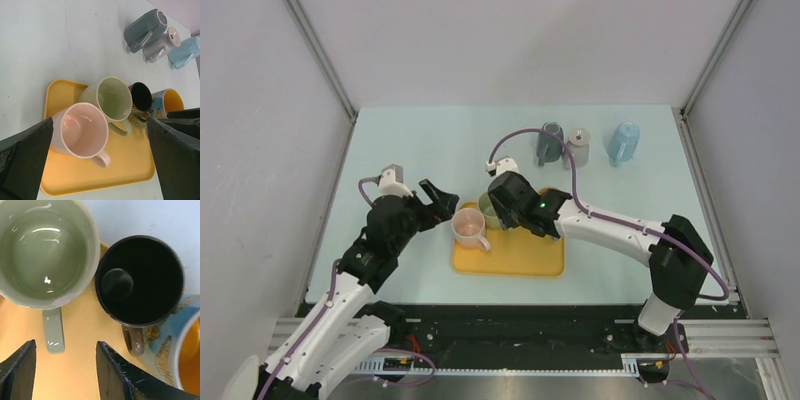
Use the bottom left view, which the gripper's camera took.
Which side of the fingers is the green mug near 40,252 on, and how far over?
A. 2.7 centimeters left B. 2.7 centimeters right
A
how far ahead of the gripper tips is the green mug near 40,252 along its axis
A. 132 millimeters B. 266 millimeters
A
